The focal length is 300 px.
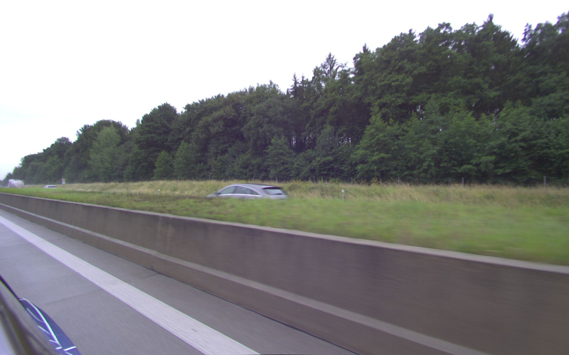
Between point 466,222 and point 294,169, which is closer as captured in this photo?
point 466,222

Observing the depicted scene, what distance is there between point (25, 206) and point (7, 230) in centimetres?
406

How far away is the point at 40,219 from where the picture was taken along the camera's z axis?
10355 mm

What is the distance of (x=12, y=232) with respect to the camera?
9.05m

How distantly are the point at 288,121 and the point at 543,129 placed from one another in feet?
122

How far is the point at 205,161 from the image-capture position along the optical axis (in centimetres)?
7226

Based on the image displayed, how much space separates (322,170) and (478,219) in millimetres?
38723

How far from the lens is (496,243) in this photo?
2.33m

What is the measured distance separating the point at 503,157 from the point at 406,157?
9.08 meters

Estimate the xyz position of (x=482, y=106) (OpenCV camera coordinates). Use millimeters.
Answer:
(25964, -8762, 37971)

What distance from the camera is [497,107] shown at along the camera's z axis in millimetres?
38310

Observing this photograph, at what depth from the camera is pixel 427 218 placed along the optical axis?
378 cm

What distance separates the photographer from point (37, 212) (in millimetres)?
10954

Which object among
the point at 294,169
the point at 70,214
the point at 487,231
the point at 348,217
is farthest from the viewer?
the point at 294,169

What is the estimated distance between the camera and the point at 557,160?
25651 mm

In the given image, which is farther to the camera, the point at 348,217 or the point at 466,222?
the point at 348,217

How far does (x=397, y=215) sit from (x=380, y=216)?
0.86ft

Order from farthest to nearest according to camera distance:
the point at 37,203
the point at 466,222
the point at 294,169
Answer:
the point at 294,169 > the point at 37,203 > the point at 466,222

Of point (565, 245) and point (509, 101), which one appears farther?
point (509, 101)

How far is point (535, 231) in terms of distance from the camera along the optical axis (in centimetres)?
266

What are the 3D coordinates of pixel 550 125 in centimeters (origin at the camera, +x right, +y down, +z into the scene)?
(2540, -469, 2781)

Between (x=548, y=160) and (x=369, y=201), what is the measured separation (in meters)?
31.2

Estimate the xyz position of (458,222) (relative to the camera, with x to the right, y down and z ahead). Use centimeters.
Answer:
(215, 54, 356)
